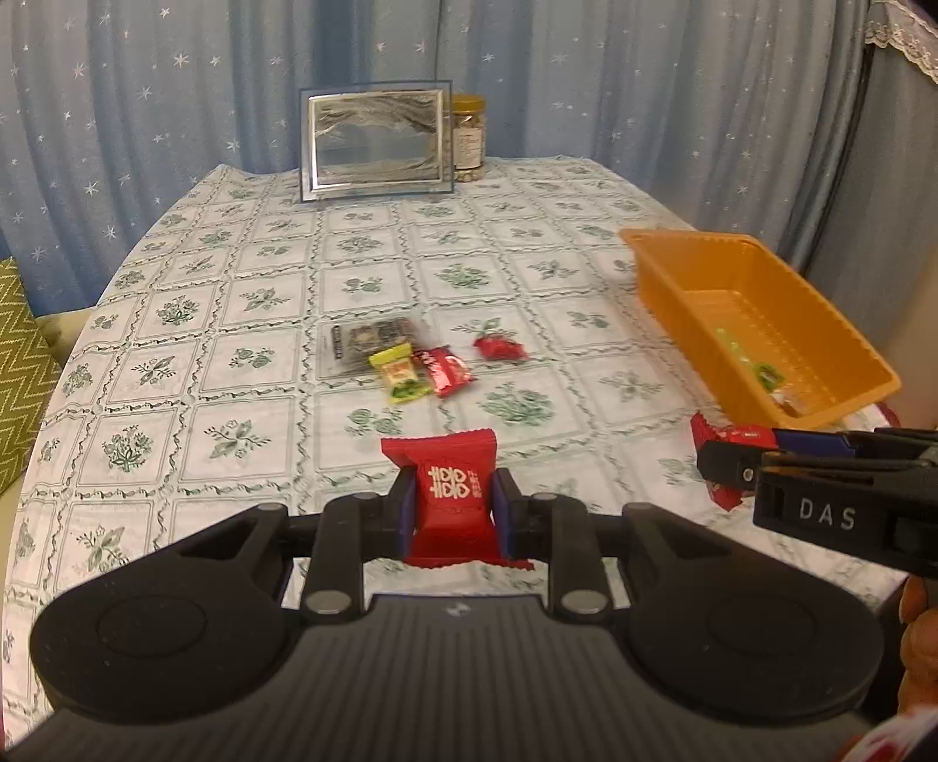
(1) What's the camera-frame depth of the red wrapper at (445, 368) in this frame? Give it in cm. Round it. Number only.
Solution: 32
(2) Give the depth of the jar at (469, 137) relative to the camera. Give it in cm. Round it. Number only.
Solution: 61
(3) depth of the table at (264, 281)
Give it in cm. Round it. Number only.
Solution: 42
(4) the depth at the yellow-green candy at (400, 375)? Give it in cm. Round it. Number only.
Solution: 31
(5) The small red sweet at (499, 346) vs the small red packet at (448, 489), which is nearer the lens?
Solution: small red packet
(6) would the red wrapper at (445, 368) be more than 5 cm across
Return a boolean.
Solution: False
